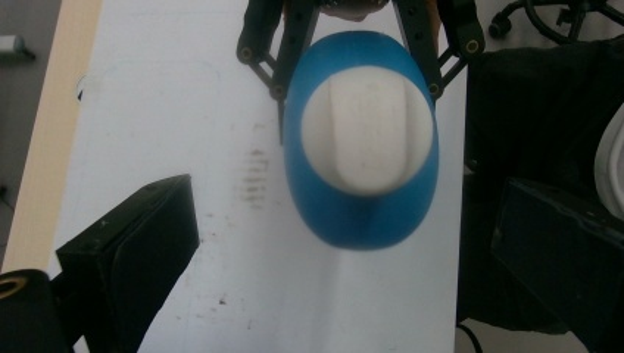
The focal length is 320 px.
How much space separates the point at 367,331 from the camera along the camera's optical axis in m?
0.339

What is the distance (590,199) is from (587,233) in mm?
449

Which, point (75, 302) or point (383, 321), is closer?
point (75, 302)

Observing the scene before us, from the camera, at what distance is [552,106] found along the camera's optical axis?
1.373ft

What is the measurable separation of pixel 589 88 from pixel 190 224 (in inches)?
20.38

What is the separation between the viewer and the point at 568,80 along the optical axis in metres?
0.411

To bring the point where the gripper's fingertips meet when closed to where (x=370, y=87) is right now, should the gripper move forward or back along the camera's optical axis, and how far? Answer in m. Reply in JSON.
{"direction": "back", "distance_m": 0.031}

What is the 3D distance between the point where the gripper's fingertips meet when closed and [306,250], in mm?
262

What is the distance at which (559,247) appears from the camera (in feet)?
0.226

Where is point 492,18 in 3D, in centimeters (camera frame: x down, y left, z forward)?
(-48.9, -56.3, 98.0)

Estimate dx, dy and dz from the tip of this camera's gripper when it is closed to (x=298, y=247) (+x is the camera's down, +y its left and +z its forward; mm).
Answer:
(75, 25, 252)

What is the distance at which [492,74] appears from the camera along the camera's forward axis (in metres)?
0.445

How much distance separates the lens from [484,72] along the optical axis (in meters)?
0.449

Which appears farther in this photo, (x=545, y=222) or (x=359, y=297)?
(x=359, y=297)

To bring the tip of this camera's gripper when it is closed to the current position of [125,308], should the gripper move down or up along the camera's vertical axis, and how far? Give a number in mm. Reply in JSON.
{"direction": "down", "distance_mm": 20}

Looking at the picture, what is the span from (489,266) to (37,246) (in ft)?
1.951

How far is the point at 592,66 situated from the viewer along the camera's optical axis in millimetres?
408

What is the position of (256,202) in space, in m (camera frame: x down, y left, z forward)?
(0.031, 0.064, 0.380)

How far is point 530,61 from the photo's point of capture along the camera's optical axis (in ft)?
1.437

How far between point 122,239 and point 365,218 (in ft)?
0.219

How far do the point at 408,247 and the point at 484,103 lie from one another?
0.255 m

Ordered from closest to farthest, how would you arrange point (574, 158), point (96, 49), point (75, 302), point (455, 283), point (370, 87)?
point (75, 302) → point (370, 87) → point (455, 283) → point (574, 158) → point (96, 49)

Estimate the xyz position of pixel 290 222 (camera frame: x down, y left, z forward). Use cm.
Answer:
(5.4, 2.3, 37.0)

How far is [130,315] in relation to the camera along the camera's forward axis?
0.212ft

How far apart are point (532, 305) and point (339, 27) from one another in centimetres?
41.5

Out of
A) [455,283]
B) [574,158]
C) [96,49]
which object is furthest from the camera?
[96,49]

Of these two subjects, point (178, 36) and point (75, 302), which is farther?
point (178, 36)
